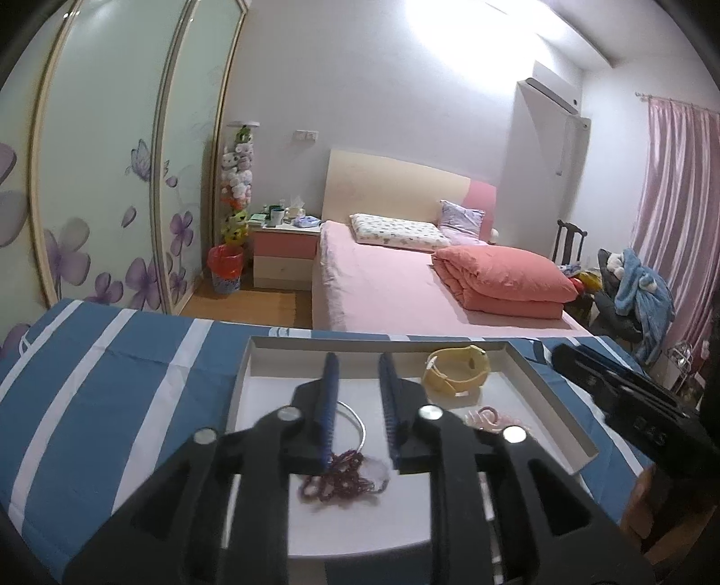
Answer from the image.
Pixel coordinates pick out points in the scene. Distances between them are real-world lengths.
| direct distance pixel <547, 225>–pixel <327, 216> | 2.35m |
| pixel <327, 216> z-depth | 2.03m |
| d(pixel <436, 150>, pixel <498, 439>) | 2.35m |
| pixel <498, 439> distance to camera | 0.06m |
